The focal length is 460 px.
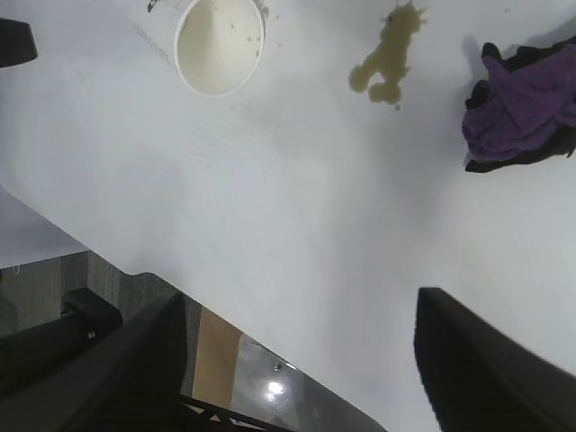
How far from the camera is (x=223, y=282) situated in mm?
462

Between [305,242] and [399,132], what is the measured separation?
0.124 meters

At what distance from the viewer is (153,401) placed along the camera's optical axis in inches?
3.86

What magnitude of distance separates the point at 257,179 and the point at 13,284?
2.602 m

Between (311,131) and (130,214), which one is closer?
(311,131)

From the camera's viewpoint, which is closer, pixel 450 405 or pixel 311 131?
pixel 450 405

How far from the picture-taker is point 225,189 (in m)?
0.448

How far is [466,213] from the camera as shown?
0.314 meters

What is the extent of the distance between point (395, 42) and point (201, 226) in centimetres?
26.0

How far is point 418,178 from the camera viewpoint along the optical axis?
0.331 meters

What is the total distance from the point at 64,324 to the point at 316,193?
40.1 cm

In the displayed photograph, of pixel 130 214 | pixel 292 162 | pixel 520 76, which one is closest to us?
pixel 520 76

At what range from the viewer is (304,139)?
0.386 meters

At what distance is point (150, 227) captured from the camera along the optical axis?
1.724ft

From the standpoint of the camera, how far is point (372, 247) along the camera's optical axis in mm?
360

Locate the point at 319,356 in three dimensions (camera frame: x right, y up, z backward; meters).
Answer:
(0.025, -0.131, -0.401)

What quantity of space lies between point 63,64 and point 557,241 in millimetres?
585

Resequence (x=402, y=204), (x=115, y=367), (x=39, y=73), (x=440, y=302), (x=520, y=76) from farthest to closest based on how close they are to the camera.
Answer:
(x=39, y=73) > (x=402, y=204) > (x=520, y=76) > (x=440, y=302) > (x=115, y=367)

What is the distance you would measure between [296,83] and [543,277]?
0.231m

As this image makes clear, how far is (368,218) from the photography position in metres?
0.359

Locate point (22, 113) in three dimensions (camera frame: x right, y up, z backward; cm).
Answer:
(-38.7, 13.2, -67.3)

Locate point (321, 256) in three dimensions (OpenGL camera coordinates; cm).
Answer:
(2.6, -4.4, -38.9)

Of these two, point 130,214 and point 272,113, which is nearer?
point 272,113
